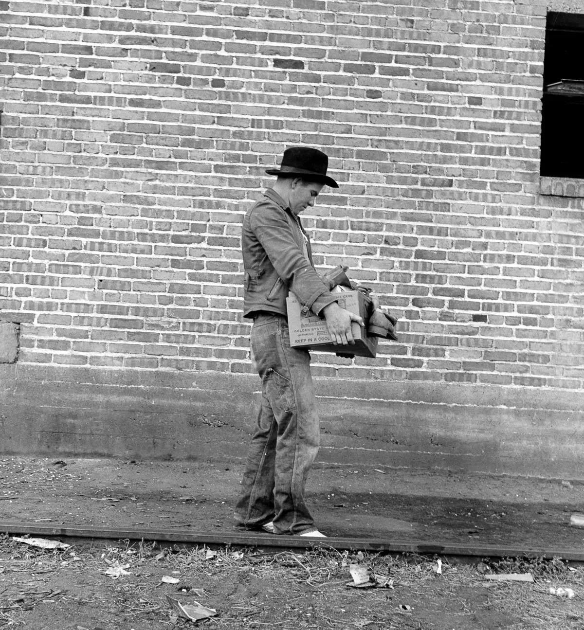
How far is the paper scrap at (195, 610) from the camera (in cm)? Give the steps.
Edge pixels: (166, 595), (214, 616)
True size ≈ 23.6 cm
Size in pixels = √((214 - 166)² + (616 - 595)²) = 52 px
Focal length ≈ 730 px
Depth = focal length · true size / size in pixels = 730 · 23.6 / 52 = 331.3 cm
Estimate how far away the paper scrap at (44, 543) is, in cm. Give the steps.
Edge pixels: (12, 538), (69, 547)
True size ≈ 31.8 cm
Size in pixels = √((69 - 12)² + (547 - 538)²) = 58 px
Depth = focal length · true size / size in pixels = 730 · 31.8 / 58 = 400.2 cm
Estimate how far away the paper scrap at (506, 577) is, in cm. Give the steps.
Edge pixels: (484, 576), (534, 577)
True size ≈ 26.5 cm
Size in pixels = √((534 - 484)² + (577 - 576)²) = 50 px
Depth = focal length · true size / size in pixels = 730 · 26.5 / 50 = 386.9 cm
